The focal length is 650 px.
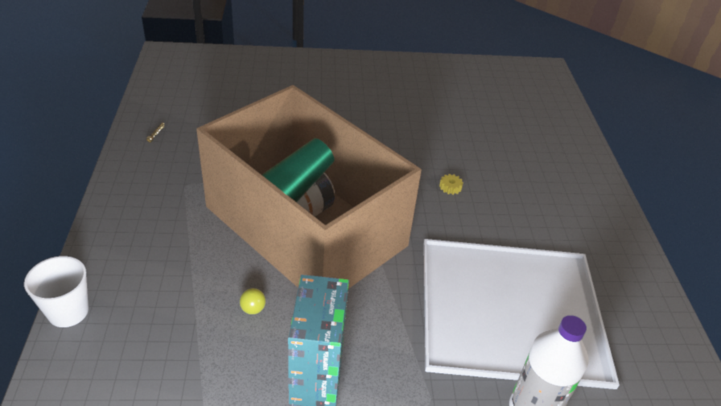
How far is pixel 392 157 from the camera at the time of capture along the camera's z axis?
102.8 centimetres

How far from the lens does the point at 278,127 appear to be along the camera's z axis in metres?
1.17

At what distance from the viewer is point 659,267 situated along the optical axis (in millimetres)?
1120

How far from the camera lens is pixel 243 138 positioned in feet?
3.67

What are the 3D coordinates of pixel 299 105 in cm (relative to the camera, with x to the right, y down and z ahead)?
(-10.7, -17.0, 114.9)

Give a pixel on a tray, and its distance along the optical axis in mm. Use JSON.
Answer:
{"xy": [506, 308], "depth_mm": 1027}

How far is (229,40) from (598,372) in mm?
2196

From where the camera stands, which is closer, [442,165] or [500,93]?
[442,165]

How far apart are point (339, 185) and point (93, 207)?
1.400ft

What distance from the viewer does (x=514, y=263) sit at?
109.9 cm

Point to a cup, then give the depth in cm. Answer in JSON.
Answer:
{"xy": [58, 284], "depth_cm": 96.6}

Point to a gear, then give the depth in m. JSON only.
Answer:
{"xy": [451, 184], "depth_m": 1.221}

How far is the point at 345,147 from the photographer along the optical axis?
3.632 ft

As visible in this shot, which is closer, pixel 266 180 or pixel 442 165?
pixel 266 180

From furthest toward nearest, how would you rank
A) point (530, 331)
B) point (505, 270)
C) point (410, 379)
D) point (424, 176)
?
point (424, 176), point (505, 270), point (530, 331), point (410, 379)

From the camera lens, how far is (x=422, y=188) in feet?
4.03

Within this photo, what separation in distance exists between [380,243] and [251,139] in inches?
11.72

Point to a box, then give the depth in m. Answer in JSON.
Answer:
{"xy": [317, 341], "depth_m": 0.756}

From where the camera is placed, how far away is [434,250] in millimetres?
1110

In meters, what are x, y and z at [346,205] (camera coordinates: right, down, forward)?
(-0.025, 0.005, 1.174)

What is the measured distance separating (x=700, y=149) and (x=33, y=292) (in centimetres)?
245.3
